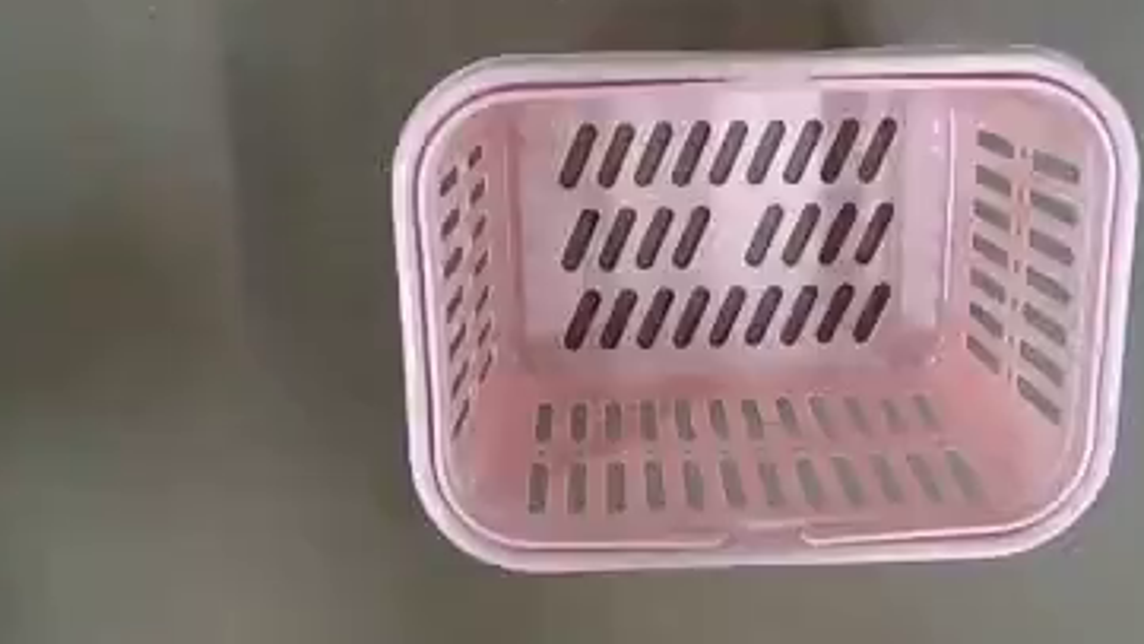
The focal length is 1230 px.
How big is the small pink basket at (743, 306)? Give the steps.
Real size ≈ 27.4 cm
Edge pixels: (403, 317), (1125, 298)
Size in pixels = √((1125 − 403)² + (317 − 298)²) = 722 px
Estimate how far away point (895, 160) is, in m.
0.600
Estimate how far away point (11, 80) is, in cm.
58.3
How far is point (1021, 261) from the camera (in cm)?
53.7
